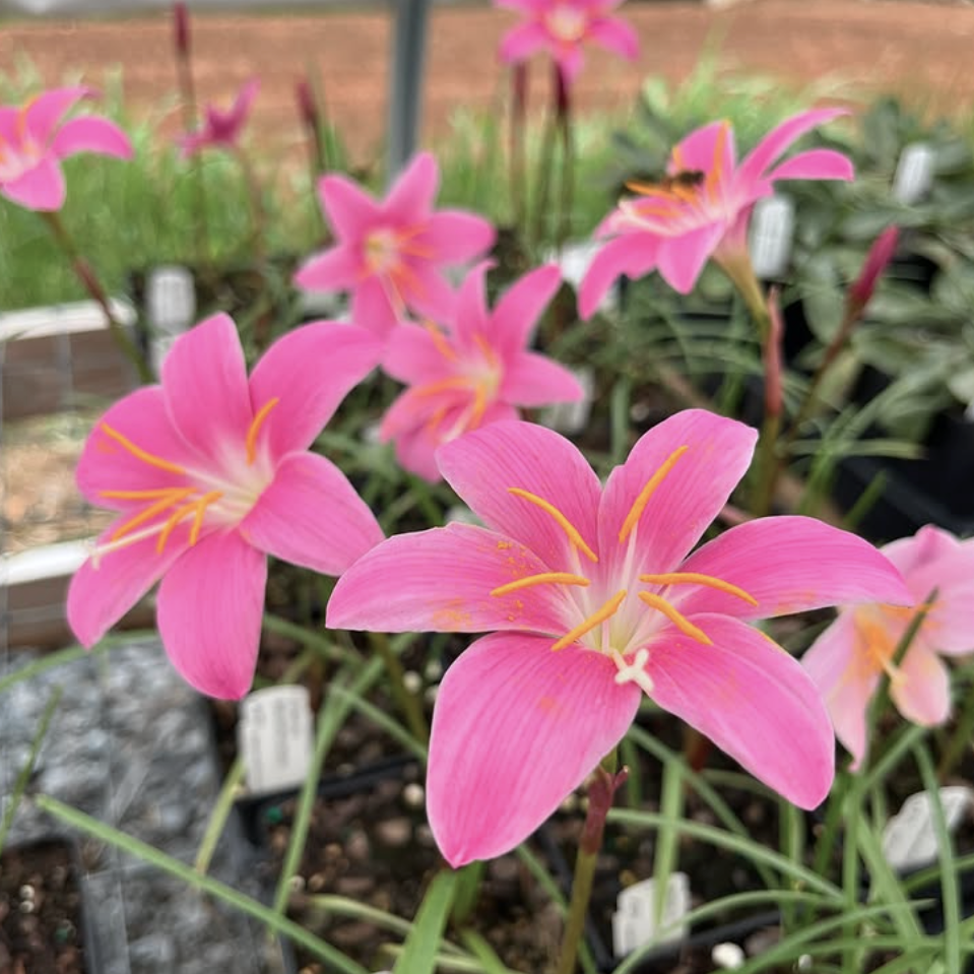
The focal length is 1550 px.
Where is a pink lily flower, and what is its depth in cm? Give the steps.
Position in the image: (604, 618)
Edges: (328, 622), (897, 573)
Size in the image = √((897 - 328)² + (622 - 573)²) = 571 px
Actual size ≈ 8.4 cm
Distance = focal length × actual size / size in the image = 1550 × 8.4 / 571 = 22.8 cm
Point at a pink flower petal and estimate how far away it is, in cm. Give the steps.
Position in the image: (445, 585)
Edges: (335, 587), (565, 587)
Size in the image = 565 - 335 = 230 px
Actual size ≈ 3.4 cm
Distance = focal length × actual size / size in the image = 1550 × 3.4 / 230 = 22.9 cm
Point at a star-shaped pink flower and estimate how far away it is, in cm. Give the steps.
Position in the image: (394, 248)
Edges: (299, 284), (481, 217)
Size in the image = √((481 - 299)² + (284 - 217)²) = 194 px
Actual size ≈ 5.0 cm
Distance = focal length × actual size / size in the image = 1550 × 5.0 / 194 = 39.9 cm
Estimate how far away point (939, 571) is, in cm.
28.8
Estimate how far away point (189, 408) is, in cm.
28.0
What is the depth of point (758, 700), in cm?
22.0
